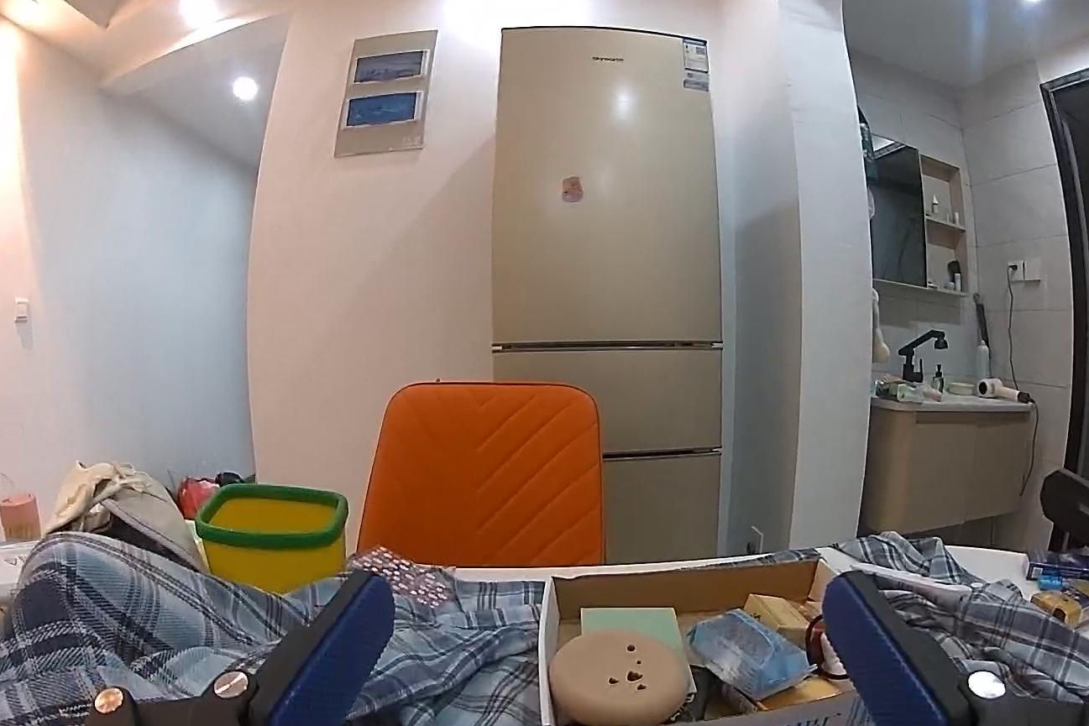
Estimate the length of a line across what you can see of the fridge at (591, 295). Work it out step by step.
True size ~ 51.3 cm
Opposite edges: (493, 295), (719, 295)
Apparent size = 719 - 493 = 226 px
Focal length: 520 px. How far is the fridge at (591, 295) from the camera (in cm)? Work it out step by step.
Depth = focal length * true size / apparent size = 520 * 51.3 / 226 = 118.0 cm
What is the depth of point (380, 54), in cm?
136.5
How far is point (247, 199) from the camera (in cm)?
272.5
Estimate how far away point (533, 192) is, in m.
1.06
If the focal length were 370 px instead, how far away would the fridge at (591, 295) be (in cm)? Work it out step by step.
Depth = focal length * true size / apparent size = 370 * 51.3 / 226 = 84.0 cm
